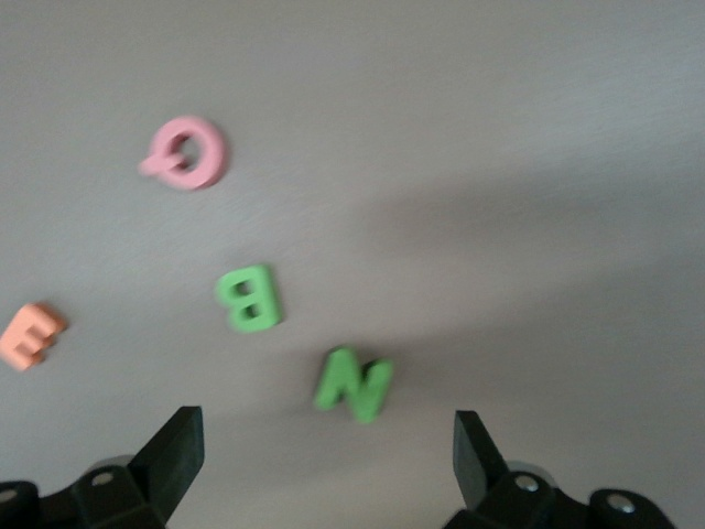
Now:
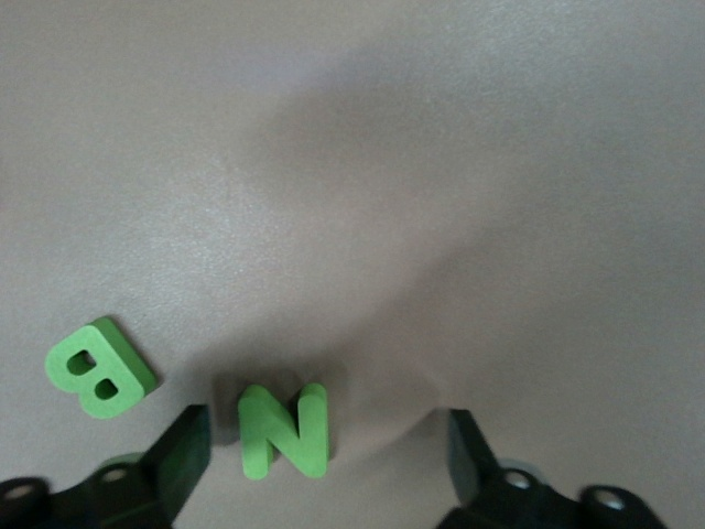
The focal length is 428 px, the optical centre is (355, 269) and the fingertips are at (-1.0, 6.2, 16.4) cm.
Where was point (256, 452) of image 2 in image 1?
[328, 392]
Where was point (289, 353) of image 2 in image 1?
[376, 334]
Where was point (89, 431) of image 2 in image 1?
[220, 337]
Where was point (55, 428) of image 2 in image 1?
[201, 330]
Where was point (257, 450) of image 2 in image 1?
[329, 391]
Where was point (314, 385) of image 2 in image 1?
[387, 359]
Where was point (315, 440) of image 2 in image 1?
[373, 397]
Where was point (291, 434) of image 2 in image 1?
[356, 388]
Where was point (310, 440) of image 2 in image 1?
[369, 395]
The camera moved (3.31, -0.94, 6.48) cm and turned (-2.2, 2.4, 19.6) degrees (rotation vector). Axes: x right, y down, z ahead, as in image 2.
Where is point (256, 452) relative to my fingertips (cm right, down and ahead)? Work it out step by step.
In image 1: (328, 392)
Lens distortion: small
Without the rotation = (328, 392) rotated by (2.2, -2.4, -19.6) degrees = (350, 380)
Parallax in x = 350 − 256 = 94 px
Pixels from centre = 350 − 355 = -5 px
Depth = (focal length × move right − pixels from centre × move ahead) ÷ parallax = (428 × 3.31 − (-5) × 6.48) ÷ 94 = (1416.68 − (-32.4)) ÷ 94 = 1449.08 ÷ 94 = 15.4 cm
Right of the camera = (x − centre x) × depth ÷ focal length = (256 − 355) × 15.4 ÷ 428 = -3.6 cm
Down from the camera = (y − centre y) × depth ÷ focal length = (452 − 269) × 15.4 ÷ 428 = 6.6 cm
Offset = (right, down, depth) − fingertips = (-3.6, 6.6, 15.4) − (-1.0, 6.2, 16.4) = (-2.6, 0.4, -1.0) cm
Is that point where the fingertips would close? maybe
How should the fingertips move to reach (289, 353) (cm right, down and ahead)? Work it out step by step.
In image 1: (376, 334)
Lens distortion: small
Without the rotation = (376, 334) rotated by (2.2, -2.4, -19.6) degrees = (376, 310)
Parallax in x = 376 − 289 = 87 px
Pixels from centre = 376 − 355 = 21 px
Depth = (focal length × move right − pixels from centre × move ahead) ÷ parallax = (428 × 3.31 − 21 × 6.48) ÷ 87 = (1416.68 − 136.08) ÷ 87 = 1280.6 ÷ 87 = 14.7 cm
Right of the camera = (x − centre x) × depth ÷ focal length = (289 − 355) × 14.7 ÷ 428 = -2.3 cm
Down from the camera = (y − centre y) × depth ÷ focal length = (353 − 269) × 14.7 ÷ 428 = 2.9 cm
Offset = (right, down, depth) − fingertips = (-2.3, 2.9, 14.7) − (-1.0, 6.2, 16.4) = (-1.3, -3.3, -1.7) cm
Is that point where the fingertips would close? no
